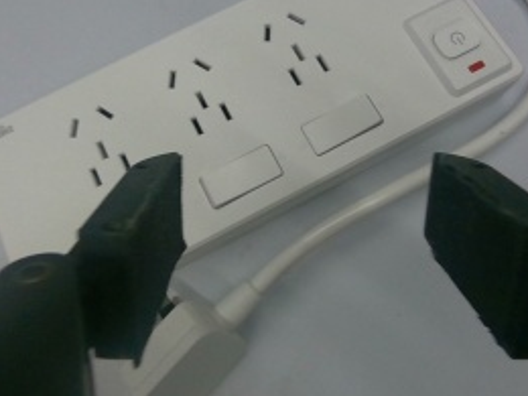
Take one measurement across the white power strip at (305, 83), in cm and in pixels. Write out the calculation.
Actual size ≈ 21.0 cm
Edges: (1, 231), (472, 2)
Apparent size = √((472 - 1)² + (231 - 2)²) = 524 px
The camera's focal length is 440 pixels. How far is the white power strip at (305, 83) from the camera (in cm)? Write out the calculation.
Depth = focal length · actual size / apparent size = 440 · 21.0 / 524 = 17.6 cm
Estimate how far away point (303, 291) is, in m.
0.180
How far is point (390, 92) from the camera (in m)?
0.174
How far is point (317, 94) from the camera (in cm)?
17.6
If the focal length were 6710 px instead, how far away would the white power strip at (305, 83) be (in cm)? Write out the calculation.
Depth = focal length · actual size / apparent size = 6710 · 21.0 / 524 = 268.9 cm
